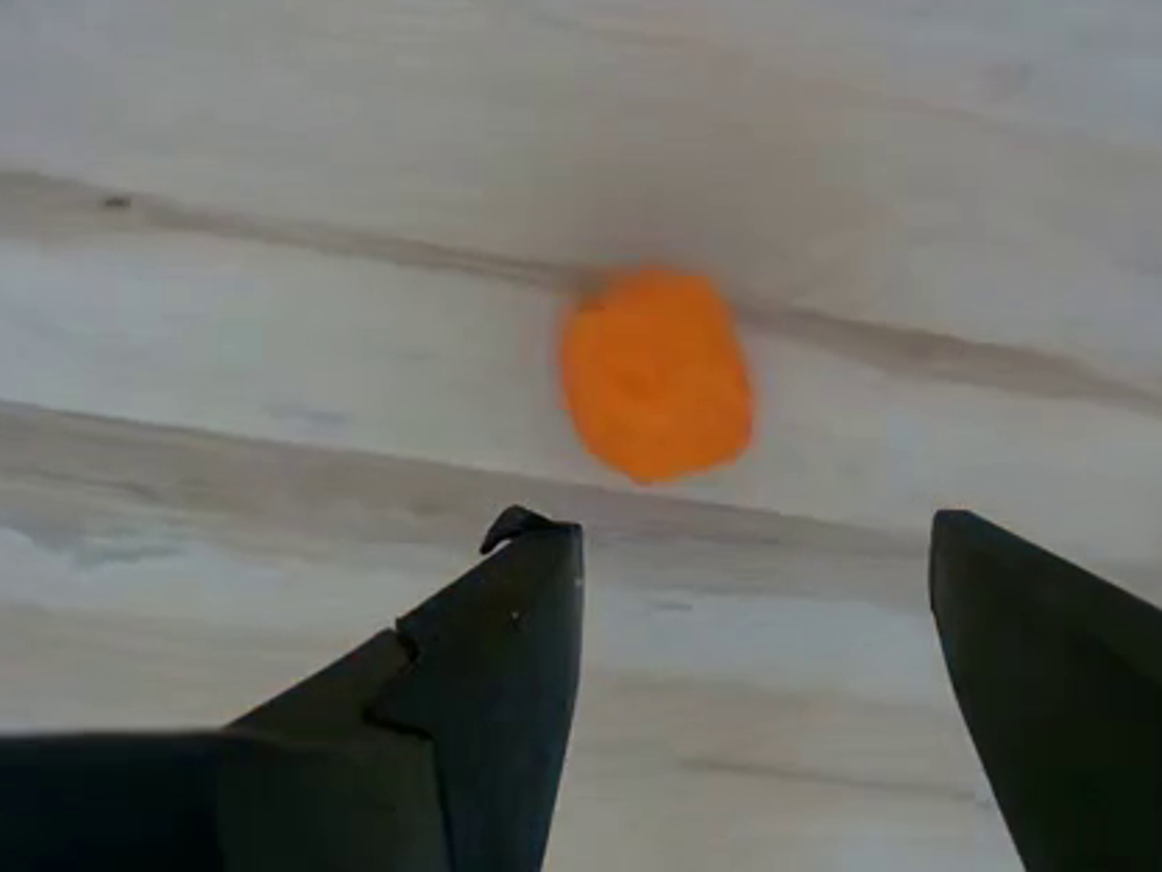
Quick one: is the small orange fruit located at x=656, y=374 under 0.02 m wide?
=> no
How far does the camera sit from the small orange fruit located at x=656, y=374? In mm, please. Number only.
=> 170
